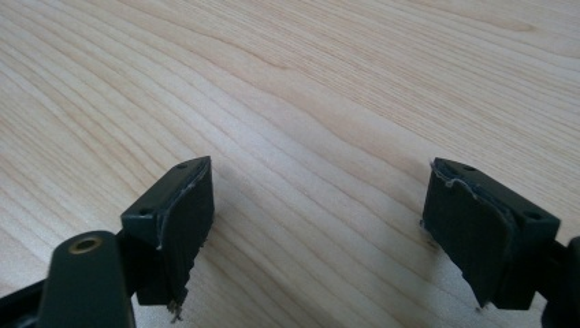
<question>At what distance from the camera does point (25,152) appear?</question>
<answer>Around 0.116 meters</answer>
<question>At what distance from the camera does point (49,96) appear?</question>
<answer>Around 0.129 meters</answer>
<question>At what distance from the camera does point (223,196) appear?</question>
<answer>Around 0.108 meters</answer>
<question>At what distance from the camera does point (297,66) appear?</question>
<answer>Around 0.138 meters</answer>
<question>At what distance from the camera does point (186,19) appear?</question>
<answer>Around 0.153 meters</answer>
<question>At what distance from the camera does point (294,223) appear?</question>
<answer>Around 0.104 meters</answer>
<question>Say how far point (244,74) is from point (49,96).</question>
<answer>Around 0.085 meters</answer>
